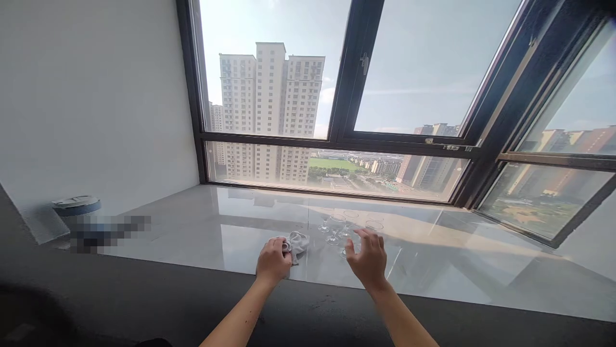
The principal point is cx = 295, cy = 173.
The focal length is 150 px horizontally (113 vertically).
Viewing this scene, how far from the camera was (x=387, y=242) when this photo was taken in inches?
22.34

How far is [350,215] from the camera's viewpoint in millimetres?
552

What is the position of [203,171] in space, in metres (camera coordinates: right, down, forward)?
(-0.671, -0.021, 1.089)

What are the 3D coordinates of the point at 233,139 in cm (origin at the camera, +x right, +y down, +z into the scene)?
(-44.8, -33.1, 107.8)

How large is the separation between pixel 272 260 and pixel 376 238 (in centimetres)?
27.5

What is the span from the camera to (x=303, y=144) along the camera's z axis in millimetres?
1071

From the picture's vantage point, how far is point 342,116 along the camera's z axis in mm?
835

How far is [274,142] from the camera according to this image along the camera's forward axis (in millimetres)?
1109

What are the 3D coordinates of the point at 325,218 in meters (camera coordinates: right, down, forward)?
(0.122, 0.241, 0.607)

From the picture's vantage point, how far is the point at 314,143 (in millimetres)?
1023

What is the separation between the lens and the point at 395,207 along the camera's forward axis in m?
0.880

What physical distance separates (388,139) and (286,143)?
70.0 cm

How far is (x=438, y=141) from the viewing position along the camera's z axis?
0.890 metres

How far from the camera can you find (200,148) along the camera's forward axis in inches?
39.65
